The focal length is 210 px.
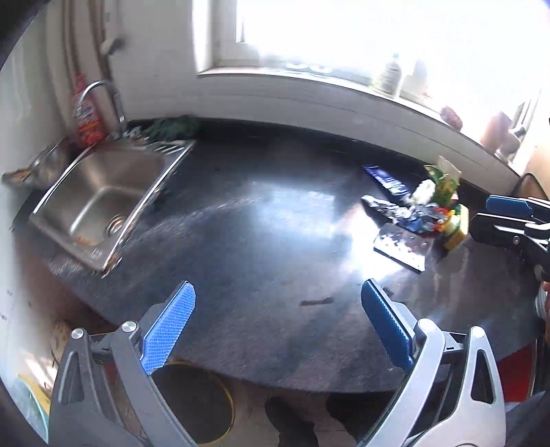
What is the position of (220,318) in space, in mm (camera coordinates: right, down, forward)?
(-72, 122, 248)

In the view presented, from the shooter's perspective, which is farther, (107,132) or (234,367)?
(107,132)

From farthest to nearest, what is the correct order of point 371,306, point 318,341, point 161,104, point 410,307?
1. point 161,104
2. point 410,307
3. point 318,341
4. point 371,306

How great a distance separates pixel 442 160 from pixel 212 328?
0.516 metres

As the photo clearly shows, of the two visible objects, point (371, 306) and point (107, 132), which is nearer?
point (371, 306)

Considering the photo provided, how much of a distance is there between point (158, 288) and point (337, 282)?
0.852 ft

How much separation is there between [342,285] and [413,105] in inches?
18.81

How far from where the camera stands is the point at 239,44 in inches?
15.74

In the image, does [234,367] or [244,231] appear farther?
[244,231]

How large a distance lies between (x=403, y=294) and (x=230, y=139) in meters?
0.519

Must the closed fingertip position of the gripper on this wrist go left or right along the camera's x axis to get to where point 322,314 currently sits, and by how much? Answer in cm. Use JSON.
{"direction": "right", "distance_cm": 6.2}

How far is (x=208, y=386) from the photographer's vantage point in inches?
18.15

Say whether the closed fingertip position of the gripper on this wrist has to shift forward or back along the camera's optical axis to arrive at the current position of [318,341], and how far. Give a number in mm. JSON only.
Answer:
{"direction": "forward", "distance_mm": 106}

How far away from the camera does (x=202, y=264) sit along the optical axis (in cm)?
29.4

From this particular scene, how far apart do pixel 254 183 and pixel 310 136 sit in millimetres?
207

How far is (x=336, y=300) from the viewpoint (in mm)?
274

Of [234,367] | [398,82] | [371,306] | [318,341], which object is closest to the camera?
[371,306]

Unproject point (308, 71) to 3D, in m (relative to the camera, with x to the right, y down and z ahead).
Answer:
(0.078, -0.362, 0.406)

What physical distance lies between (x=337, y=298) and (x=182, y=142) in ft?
1.633

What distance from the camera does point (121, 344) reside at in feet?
0.175

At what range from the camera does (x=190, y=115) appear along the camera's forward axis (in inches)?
19.89

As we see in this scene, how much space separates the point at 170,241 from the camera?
31.3 centimetres

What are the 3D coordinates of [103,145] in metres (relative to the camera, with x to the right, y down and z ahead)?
(-0.587, -0.265, 0.502)

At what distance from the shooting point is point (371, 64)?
380 millimetres

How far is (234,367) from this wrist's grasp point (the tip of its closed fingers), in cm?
16.7

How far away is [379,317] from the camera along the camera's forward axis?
87 millimetres

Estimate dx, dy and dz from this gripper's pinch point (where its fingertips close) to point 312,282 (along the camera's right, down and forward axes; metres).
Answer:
(0.051, 0.048, 0.159)
